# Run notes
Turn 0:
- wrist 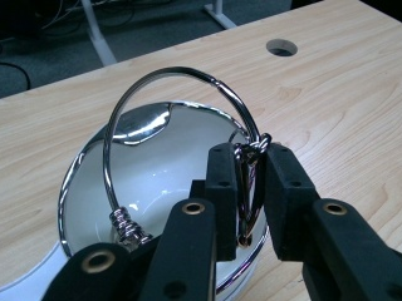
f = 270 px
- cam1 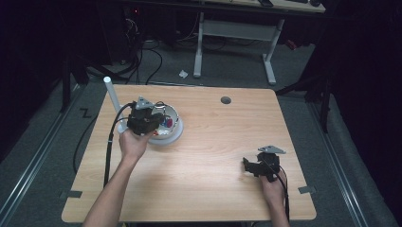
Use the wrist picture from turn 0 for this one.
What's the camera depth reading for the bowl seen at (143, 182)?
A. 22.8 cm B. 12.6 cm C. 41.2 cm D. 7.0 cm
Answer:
A
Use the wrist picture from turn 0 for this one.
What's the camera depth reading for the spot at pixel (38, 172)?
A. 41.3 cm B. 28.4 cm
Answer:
B
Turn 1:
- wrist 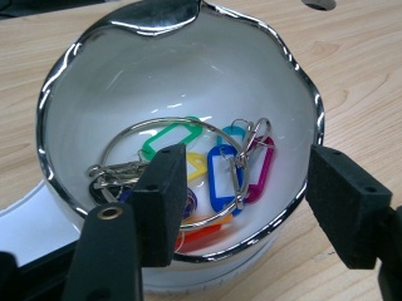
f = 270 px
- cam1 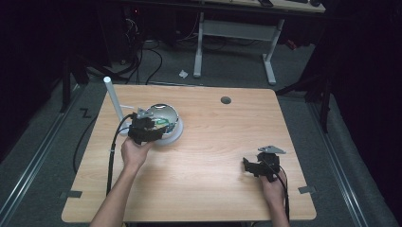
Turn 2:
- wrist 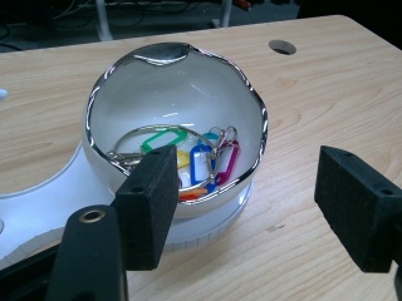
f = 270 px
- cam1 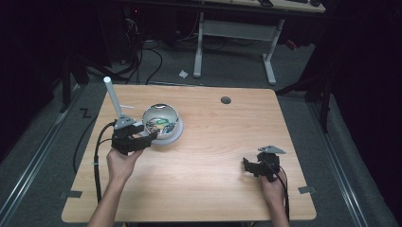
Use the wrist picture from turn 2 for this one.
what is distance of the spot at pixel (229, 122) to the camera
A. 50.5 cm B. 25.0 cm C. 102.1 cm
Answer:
B
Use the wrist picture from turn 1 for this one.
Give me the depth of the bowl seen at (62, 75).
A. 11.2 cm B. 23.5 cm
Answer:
A
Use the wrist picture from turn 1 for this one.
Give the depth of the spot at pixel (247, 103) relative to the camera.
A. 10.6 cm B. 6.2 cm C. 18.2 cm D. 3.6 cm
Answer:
C
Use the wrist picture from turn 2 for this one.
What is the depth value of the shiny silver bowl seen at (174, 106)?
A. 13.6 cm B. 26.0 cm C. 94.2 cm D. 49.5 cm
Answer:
B
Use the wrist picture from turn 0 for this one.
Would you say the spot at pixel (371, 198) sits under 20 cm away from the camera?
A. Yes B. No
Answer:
B
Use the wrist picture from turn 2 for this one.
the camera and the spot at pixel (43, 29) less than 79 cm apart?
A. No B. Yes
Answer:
A
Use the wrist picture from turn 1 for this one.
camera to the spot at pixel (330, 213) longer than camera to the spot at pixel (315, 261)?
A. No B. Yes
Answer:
A
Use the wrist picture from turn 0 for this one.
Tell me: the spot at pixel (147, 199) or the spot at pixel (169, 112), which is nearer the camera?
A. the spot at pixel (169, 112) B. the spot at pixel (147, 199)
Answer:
A
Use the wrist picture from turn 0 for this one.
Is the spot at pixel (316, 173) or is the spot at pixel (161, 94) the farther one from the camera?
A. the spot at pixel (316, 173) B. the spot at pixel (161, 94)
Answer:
B
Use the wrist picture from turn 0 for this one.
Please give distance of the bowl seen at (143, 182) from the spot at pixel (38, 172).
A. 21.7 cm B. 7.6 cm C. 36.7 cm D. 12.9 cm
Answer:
D
